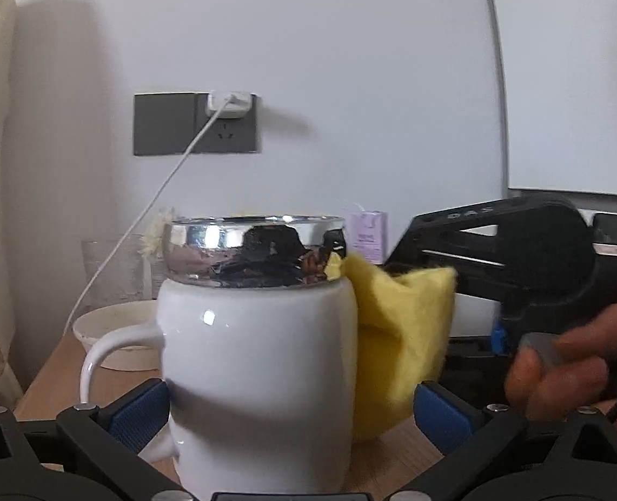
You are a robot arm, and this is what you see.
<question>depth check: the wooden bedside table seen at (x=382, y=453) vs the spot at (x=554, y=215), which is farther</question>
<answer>the wooden bedside table seen at (x=382, y=453)</answer>
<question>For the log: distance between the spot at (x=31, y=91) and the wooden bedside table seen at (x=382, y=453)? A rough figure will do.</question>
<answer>58 centimeters</answer>
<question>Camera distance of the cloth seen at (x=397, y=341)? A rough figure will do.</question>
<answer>16 centimeters</answer>
